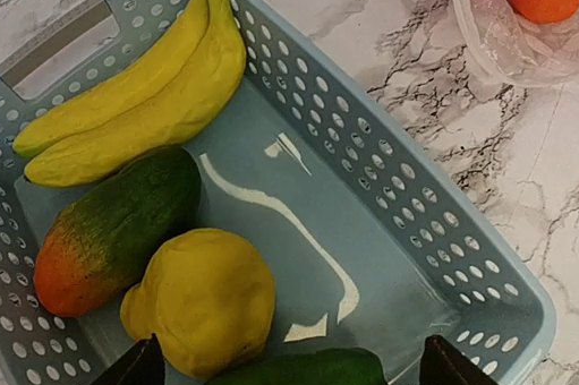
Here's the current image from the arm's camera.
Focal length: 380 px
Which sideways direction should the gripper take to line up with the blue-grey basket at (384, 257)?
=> right
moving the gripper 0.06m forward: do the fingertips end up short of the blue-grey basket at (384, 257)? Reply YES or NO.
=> YES.
